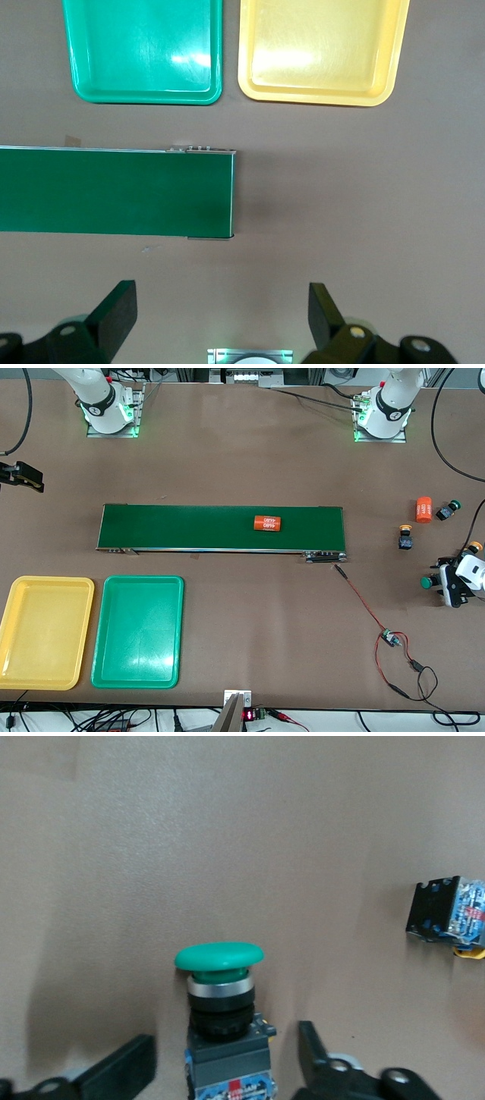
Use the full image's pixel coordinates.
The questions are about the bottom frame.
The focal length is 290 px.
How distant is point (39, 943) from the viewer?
12.4cm

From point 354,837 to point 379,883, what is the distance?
3.2 centimetres

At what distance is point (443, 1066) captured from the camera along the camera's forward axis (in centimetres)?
18.8

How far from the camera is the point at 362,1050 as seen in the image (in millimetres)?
171

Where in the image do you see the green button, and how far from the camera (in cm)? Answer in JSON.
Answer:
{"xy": [221, 998], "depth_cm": 11.8}

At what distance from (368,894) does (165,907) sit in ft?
0.382

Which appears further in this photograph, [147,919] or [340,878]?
[340,878]

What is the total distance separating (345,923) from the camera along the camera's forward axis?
168 millimetres

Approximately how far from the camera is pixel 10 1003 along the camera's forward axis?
0.396ft

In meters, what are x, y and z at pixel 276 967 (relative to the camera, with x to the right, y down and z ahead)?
(0.017, 0.025, 0.156)

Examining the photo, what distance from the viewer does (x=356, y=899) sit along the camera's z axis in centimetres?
17.1

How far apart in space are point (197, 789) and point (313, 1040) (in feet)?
0.430

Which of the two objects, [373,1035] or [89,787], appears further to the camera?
[373,1035]

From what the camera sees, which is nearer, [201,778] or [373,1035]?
[201,778]

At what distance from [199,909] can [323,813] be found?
3.48 inches

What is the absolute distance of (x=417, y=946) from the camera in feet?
0.602

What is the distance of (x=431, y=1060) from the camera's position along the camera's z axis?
18.5cm

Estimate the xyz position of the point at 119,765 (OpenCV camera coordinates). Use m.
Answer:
(-0.058, -0.071, 0.134)
